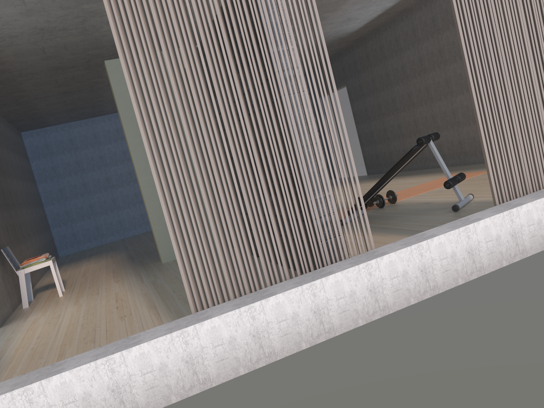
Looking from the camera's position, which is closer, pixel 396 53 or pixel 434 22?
pixel 434 22

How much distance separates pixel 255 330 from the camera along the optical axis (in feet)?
7.45

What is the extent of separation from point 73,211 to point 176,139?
887 centimetres

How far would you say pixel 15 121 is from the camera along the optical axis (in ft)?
28.7

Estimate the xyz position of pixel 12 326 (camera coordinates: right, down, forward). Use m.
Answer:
(-2.43, 1.15, 4.41)

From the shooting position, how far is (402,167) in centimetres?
483

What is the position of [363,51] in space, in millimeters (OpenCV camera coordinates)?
(1830, -3056, 9461)

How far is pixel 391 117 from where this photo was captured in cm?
919

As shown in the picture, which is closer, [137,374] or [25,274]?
[137,374]

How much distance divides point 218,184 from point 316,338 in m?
0.92

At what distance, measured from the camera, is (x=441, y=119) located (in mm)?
7921

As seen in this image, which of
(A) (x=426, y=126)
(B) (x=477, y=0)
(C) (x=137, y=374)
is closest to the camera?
(C) (x=137, y=374)

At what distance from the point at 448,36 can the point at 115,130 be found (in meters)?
7.12

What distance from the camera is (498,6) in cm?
301

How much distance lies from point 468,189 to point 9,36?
17.0ft

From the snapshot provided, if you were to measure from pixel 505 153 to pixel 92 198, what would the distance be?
9.21m

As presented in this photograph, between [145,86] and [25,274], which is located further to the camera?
[25,274]

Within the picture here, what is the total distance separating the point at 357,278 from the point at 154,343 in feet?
3.48

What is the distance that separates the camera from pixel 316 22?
729 centimetres

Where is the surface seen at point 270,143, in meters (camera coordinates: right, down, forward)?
(-0.01, -0.32, 2.51)

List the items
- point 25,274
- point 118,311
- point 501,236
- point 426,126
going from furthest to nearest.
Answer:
point 426,126
point 25,274
point 118,311
point 501,236

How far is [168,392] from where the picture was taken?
2.13m

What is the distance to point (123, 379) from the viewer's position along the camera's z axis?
2.07 meters
